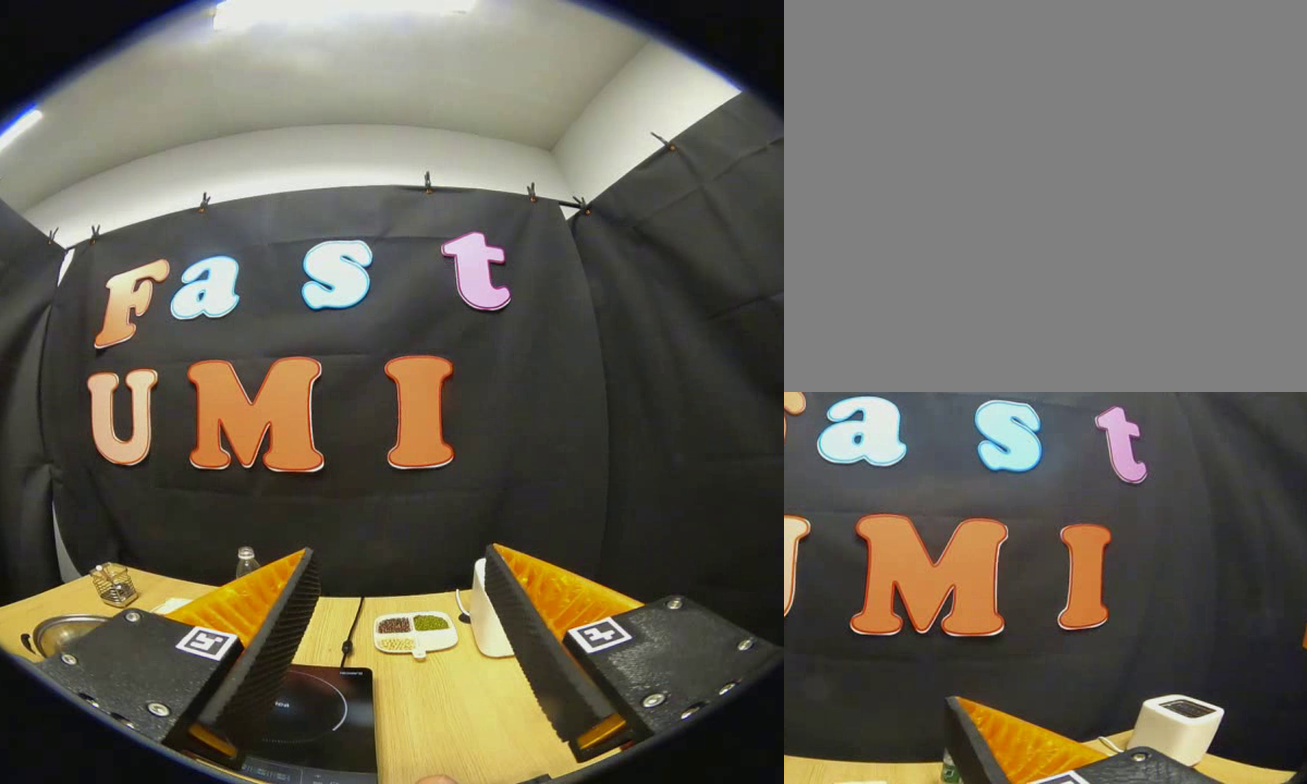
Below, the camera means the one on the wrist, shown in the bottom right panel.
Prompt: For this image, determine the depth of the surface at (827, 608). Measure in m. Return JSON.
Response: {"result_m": 0.707}

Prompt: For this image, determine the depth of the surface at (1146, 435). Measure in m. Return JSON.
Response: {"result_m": 0.992}

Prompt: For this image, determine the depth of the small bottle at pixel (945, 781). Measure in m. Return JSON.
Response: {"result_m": 0.588}

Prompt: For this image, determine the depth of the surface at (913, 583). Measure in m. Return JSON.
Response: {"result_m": 0.777}

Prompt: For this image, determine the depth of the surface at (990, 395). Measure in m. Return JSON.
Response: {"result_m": 0.824}

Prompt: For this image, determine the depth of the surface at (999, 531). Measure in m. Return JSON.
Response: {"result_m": 0.838}

